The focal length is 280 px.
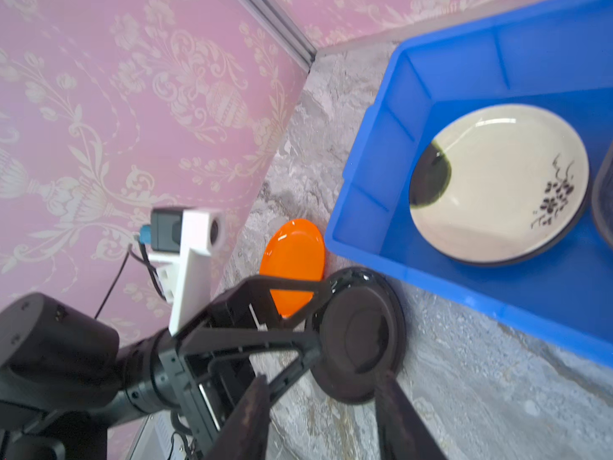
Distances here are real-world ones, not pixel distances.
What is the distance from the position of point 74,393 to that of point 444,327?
31.5cm

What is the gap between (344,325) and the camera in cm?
36.4

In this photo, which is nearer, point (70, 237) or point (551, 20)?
point (551, 20)

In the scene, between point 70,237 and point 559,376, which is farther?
point 70,237

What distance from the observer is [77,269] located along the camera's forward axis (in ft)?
1.750

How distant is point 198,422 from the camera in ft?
0.547

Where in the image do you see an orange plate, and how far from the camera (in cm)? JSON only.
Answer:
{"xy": [293, 261], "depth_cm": 46.7}

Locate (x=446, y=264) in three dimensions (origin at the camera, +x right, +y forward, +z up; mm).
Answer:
(156, 306, -35)

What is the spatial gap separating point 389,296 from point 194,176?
1.566 feet

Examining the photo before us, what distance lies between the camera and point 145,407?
8.76 inches

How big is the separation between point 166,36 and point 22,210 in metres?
0.364

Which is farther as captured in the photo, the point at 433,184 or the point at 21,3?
the point at 21,3

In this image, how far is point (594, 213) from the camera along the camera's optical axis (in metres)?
0.208

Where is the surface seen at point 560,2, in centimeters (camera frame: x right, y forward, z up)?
(20.3, 21.3, 16.8)

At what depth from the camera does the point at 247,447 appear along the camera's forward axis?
0.071m

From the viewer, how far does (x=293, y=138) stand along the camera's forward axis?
60.3 cm

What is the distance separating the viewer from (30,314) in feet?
0.613

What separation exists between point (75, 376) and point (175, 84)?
0.511m
